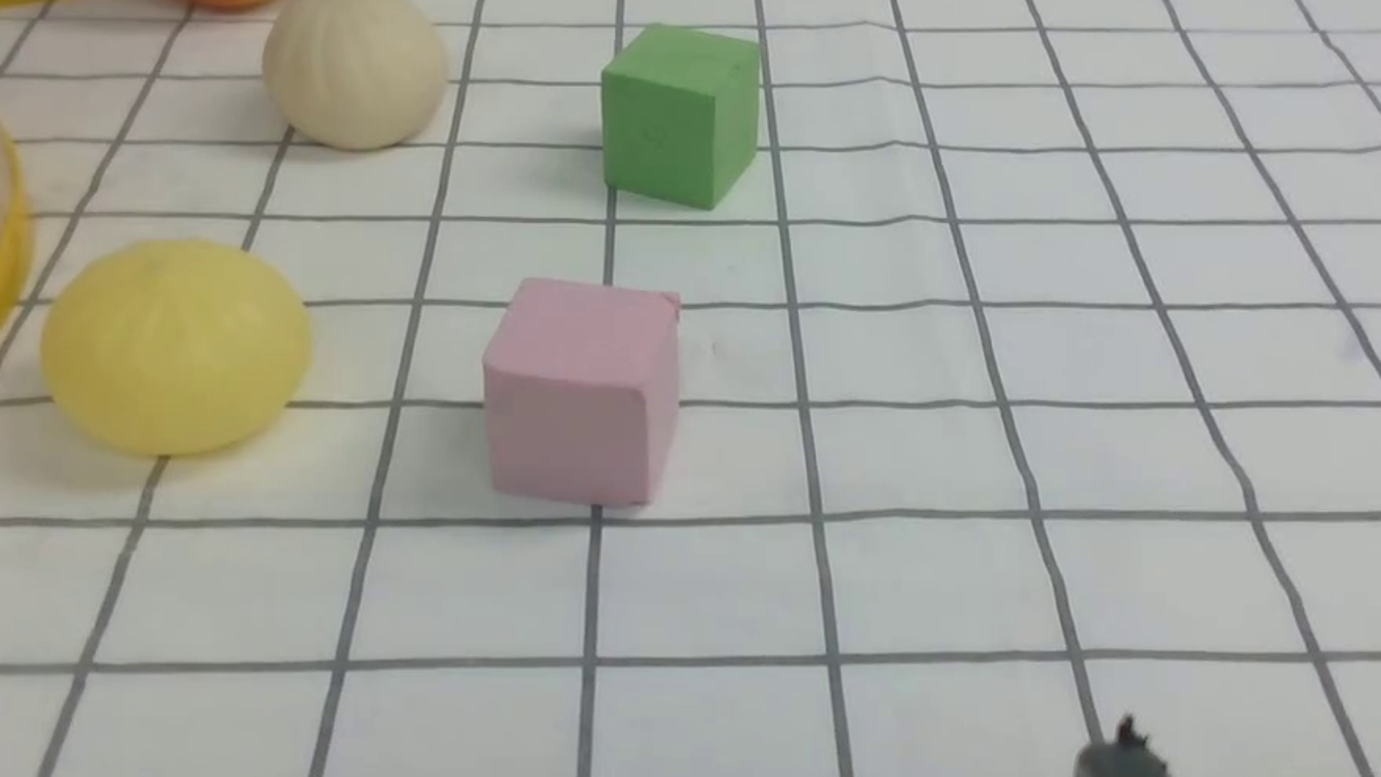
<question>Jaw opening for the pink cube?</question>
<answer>4.1 cm</answer>
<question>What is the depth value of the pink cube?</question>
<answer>29.2 cm</answer>
